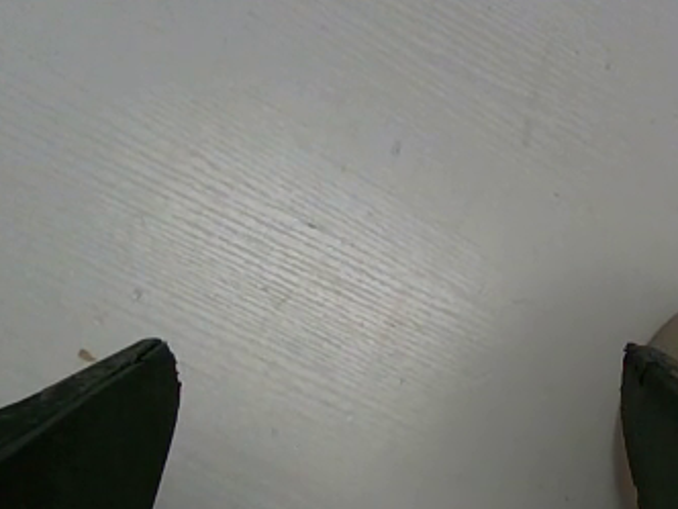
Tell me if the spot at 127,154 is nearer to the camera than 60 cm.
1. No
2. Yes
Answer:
2
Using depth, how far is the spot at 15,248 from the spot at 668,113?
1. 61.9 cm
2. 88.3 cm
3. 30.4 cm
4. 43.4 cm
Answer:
3
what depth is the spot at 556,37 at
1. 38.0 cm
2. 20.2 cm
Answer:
1
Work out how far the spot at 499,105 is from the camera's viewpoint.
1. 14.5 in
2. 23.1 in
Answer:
1
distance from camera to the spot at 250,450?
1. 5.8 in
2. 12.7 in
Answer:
2
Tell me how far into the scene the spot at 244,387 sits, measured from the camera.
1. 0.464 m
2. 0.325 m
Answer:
2
